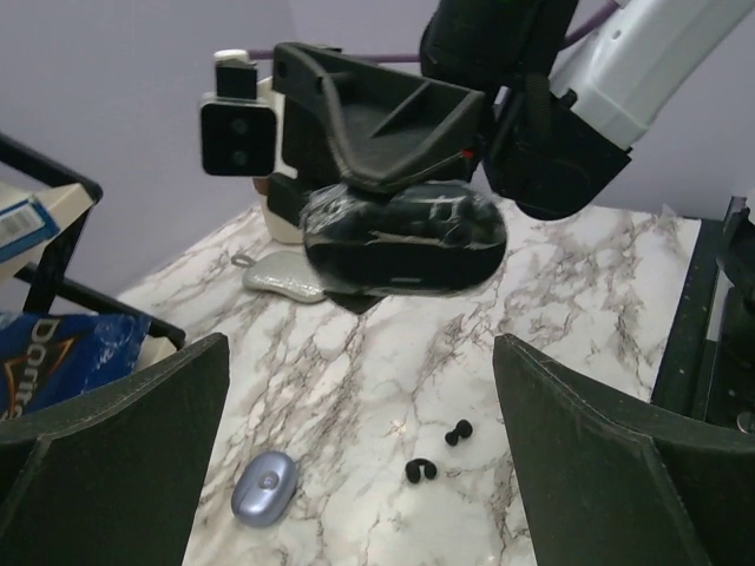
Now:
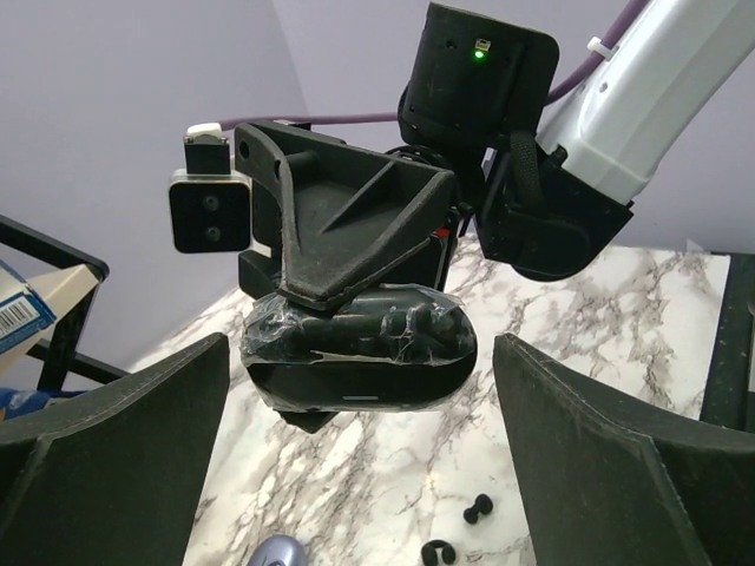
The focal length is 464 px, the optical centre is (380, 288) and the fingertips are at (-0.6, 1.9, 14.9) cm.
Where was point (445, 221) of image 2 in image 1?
[471, 142]
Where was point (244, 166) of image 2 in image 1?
[281, 86]
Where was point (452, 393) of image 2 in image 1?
[480, 283]
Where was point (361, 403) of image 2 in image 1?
[405, 286]
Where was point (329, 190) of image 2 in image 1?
[365, 108]
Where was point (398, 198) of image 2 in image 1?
[428, 119]
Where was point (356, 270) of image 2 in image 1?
[409, 164]
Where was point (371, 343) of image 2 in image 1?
[421, 226]
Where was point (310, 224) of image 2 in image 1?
[356, 132]
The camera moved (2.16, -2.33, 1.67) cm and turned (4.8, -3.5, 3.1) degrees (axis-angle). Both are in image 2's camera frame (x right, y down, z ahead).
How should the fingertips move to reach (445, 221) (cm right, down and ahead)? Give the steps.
Same point in image 1: (471, 142)
Lens distortion: small
Without the rotation = (471, 142) rotated by (-4.8, 3.5, -3.1) degrees = (491, 177)
Disparity in x = 491 - 445 = 46 px
Pixels from centre = 491 - 380 = 111 px
Depth = (focal length · move right - pixels from centre · move ahead) / disparity = (464 · 2.16 - 111 · 1.67) / 46 = (1002.24 - 185.37) / 46 = 816.87 / 46 = 17.8 cm
Right of the camera = (x - centre x) · depth / focal length = (445 - 380) · 17.8 / 464 = 2.5 cm
Down from the camera = (y - centre y) · depth / focal length = (221 - 288) · 17.8 / 464 = -2.6 cm
Offset = (right, down, depth) - fingertips = (2.5, -2.6, 17.8) - (-0.6, 1.9, 14.9) = (3.1, -4.5, 2.9) cm
Would closing now pinch that exact spot? no
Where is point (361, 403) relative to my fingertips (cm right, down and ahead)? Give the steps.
Same point in image 1: (405, 286)
Lens distortion: small
Without the rotation = (405, 286) rotated by (-4.8, 3.5, -3.1) degrees = (435, 323)
Disparity in y = 323 - 403 = -80 px
Pixels from centre = 323 - 288 = 35 px
Depth = (focal length · move down - pixels from centre · move ahead) / disparity = (464 · (-2.33) - 35 · 1.67) / (-80) = (-1081.12 - 58.45) / (-80) = -1139.57 / (-80) = 14.2 cm
Right of the camera = (x - centre x) · depth / focal length = (361 - 380) · 14.2 / 464 = -0.6 cm
Down from the camera = (y - centre y) · depth / focal length = (403 - 288) · 14.2 / 464 = 3.5 cm
Offset = (right, down, depth) - fingertips = (-0.6, 3.5, 14.2) - (-0.6, 1.9, 14.9) = (0.0, 1.6, -0.7) cm
Would closing now pinch that exact spot? yes
